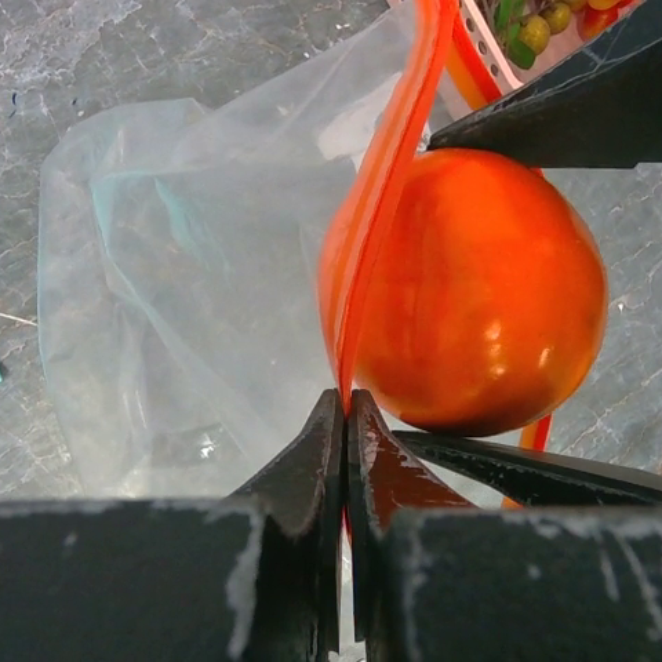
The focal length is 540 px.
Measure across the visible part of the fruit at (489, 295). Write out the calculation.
Actual size ≈ 7.5 cm
Edges: (453, 433), (523, 167)
Size in pixels = √((523 - 453)² + (433 - 167)²) = 275 px
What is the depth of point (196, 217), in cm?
33.8
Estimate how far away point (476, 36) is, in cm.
31.0
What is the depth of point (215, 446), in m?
0.343
